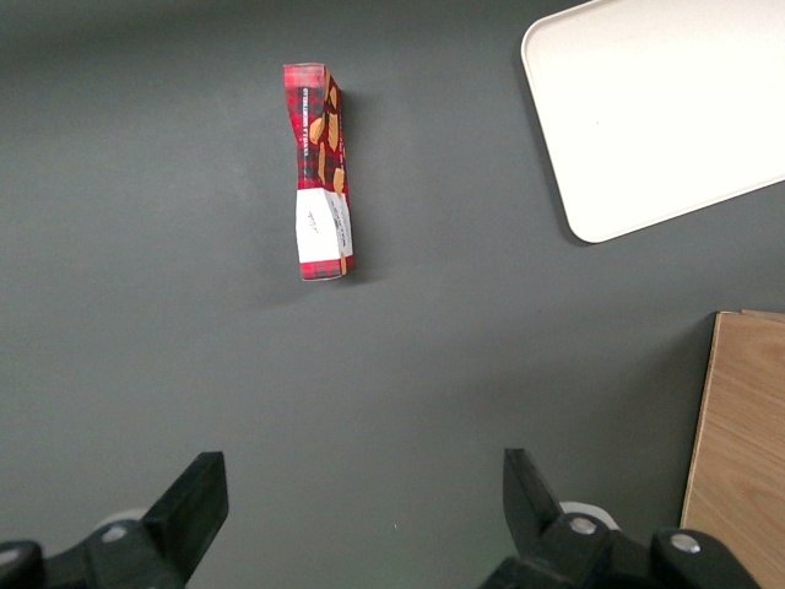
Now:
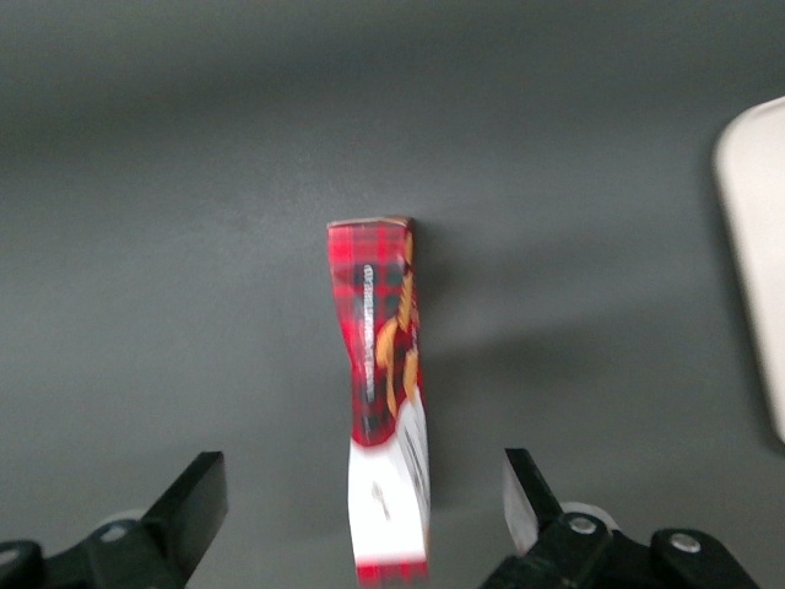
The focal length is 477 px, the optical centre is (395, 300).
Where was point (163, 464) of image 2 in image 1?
[184, 253]
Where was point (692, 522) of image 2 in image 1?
[522, 287]
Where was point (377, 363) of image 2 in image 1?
[310, 139]
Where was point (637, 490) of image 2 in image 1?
[486, 266]
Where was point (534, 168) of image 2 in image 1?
[413, 58]
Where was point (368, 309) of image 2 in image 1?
[305, 109]
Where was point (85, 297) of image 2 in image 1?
[135, 141]
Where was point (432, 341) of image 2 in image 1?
[354, 168]
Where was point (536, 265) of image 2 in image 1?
[417, 119]
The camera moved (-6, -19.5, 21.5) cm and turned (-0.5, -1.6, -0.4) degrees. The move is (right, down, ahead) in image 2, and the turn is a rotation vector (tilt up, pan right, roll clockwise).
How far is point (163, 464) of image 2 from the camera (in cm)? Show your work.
Match in image 1: (184, 253)
Lens distortion: small
With the camera's turn undone = (184, 253) rotated by (0.5, 1.6, 0.4) degrees = (200, 248)
Shift in y = 248 - 464 = -216 px
Pixels from centre = 248 - 300 = -52 px
Depth = (focal length * move down - pixels from centre * move ahead) / shift = (477 * (-19.5) - (-52) * 21.5) / (-216) = (-9301.5 - (-1118)) / (-216) = -8183.5 / (-216) = 37.9 cm
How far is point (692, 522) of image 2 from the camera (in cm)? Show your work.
Match in image 1: (522, 287)
Lens distortion: small
With the camera's turn undone = (522, 287) rotated by (0.5, 1.6, 0.4) degrees = (537, 284)
Shift in y = 284 - 522 = -238 px
Pixels from centre = 284 - 300 = -16 px
Depth = (focal length * move down - pixels from centre * move ahead) / shift = (477 * (-19.5) - (-16) * 21.5) / (-238) = (-9301.5 - (-344)) / (-238) = -8957.5 / (-238) = 37.6 cm
